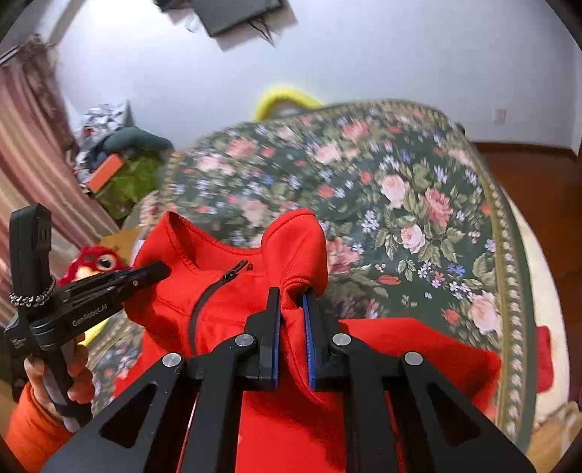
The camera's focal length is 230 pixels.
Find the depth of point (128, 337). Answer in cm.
Around 36 cm
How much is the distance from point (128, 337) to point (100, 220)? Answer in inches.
Around 57 in
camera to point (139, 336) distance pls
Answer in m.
Around 0.37 m
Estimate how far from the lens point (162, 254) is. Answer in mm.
Around 200 mm
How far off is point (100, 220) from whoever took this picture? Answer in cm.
Around 129 cm
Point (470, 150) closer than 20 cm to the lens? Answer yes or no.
No
